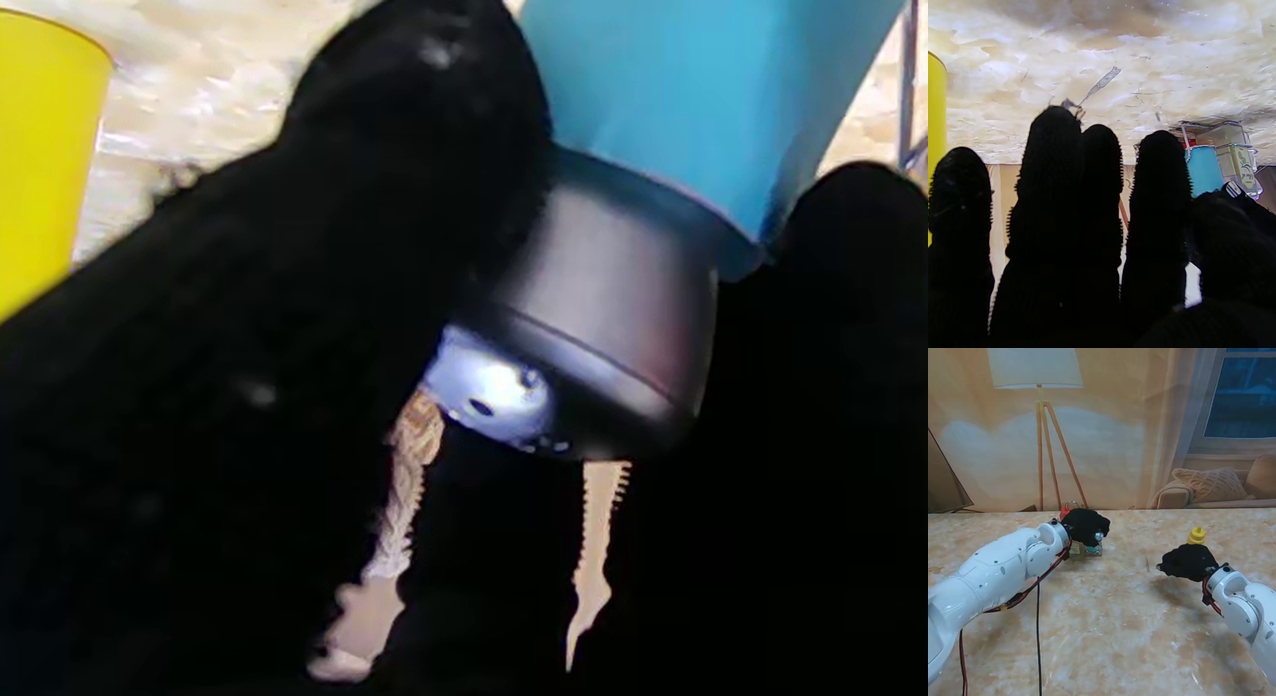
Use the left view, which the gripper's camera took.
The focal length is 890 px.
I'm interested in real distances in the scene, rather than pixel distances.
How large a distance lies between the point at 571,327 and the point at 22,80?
283mm

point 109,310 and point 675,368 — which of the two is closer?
point 109,310

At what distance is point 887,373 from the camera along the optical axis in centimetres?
9.2

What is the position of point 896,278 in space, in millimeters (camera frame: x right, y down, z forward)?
(49, -8, 95)

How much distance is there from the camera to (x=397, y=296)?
0.072m

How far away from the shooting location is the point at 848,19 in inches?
3.92

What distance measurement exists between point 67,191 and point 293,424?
29.0 centimetres

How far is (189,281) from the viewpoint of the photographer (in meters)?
0.065

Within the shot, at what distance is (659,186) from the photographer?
0.094 metres

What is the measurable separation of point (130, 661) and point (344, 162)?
0.040 metres

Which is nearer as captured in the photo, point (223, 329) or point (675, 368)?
point (223, 329)

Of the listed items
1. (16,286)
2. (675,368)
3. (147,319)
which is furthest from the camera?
(16,286)

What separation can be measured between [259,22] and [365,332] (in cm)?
24.3

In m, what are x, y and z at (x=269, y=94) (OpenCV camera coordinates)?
(-0.068, -0.092, 0.341)

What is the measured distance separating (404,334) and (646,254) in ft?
0.107

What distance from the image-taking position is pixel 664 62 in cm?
9.6

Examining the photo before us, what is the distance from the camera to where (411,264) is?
73 mm

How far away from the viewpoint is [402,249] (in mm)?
73

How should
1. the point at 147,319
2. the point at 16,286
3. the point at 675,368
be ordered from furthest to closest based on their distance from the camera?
the point at 16,286 → the point at 675,368 → the point at 147,319

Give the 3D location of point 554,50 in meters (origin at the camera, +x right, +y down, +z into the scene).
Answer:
(0.011, -0.034, 0.100)

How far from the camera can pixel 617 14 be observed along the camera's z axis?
9.8 cm
